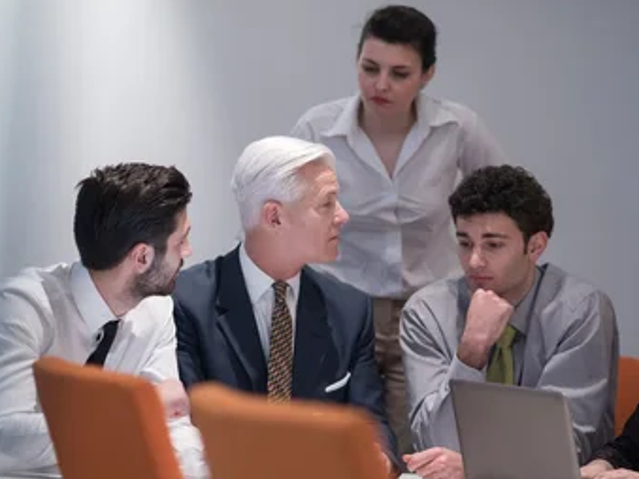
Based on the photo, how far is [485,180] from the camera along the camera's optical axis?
4.67 m

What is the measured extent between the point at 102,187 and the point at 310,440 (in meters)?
2.32

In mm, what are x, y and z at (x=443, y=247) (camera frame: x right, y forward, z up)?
(431, 5452, -30)

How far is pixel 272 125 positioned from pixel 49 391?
10.3ft

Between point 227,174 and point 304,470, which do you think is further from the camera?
point 227,174

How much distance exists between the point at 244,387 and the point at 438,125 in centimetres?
149

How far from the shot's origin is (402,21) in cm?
515

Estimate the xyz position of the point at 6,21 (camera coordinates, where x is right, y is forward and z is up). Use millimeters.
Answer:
(-848, 4239, 590)

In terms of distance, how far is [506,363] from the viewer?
14.9 ft

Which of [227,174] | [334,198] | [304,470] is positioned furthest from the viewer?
[227,174]

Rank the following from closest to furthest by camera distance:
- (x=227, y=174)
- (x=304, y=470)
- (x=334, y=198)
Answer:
(x=304, y=470)
(x=334, y=198)
(x=227, y=174)

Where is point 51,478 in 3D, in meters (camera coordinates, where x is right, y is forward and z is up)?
(-0.64, 3.69, -0.57)

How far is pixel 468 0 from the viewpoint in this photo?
6.63 metres

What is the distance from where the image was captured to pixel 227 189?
589 cm

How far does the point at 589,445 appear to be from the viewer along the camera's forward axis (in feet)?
14.5

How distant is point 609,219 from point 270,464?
503 centimetres

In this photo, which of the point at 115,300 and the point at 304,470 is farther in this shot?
the point at 115,300

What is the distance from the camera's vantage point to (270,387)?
4.14 metres

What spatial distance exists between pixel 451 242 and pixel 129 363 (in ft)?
5.88

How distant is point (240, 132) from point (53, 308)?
205cm

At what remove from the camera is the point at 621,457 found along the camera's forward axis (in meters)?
4.25

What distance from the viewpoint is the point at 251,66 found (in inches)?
236

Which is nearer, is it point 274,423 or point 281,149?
point 274,423
